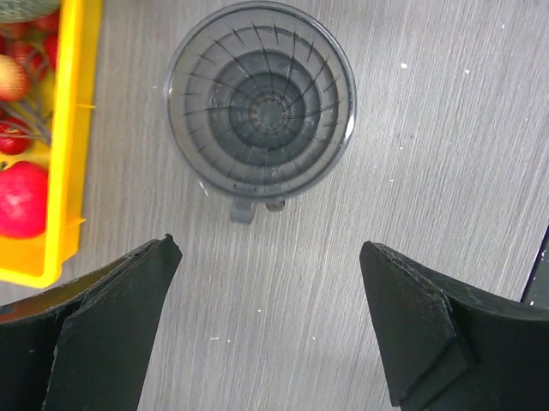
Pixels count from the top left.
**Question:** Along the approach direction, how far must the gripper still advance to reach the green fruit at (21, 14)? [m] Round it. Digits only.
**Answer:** 0.20

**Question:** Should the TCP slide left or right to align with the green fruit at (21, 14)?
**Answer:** left

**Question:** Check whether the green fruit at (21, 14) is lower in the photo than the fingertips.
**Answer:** no

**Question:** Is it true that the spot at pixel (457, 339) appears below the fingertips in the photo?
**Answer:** yes

